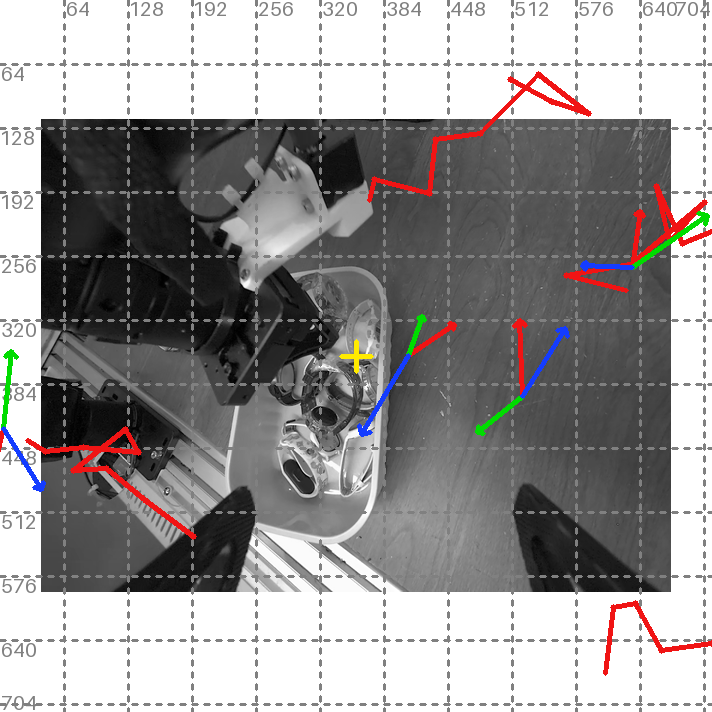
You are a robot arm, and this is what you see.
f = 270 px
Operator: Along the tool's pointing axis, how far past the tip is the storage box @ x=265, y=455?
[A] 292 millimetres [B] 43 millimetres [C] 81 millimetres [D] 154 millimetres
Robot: [D] 154 millimetres
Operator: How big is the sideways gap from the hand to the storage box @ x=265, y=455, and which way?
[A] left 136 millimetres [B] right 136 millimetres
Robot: [A] left 136 millimetres
